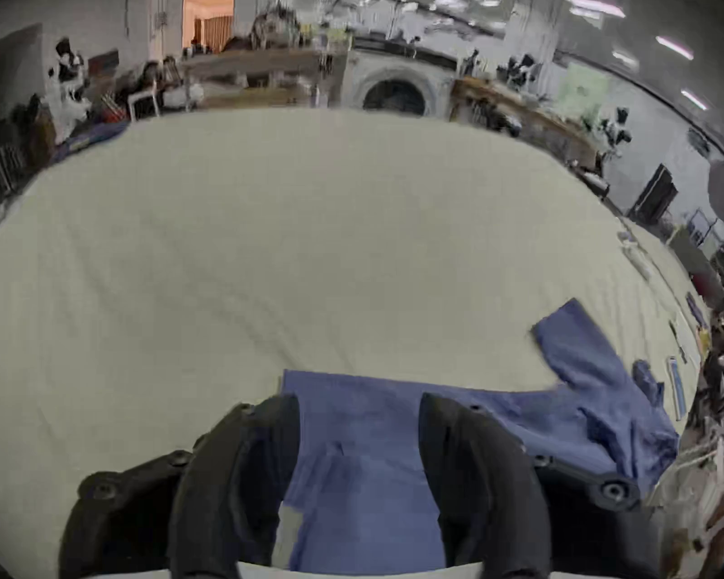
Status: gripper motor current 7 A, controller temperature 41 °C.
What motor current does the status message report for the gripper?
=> 7 A
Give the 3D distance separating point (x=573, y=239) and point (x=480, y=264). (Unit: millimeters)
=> 319 mm.
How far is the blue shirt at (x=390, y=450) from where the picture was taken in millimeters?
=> 161 mm.
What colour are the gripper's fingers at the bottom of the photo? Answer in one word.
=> Black
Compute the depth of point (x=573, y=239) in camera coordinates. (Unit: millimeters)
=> 415 mm.
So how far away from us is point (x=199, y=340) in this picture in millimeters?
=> 181 mm.
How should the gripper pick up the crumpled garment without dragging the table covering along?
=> Pinch a raised fold and lift gently.
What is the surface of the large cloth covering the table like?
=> It is plain, with a few soft creases and wrinkles.
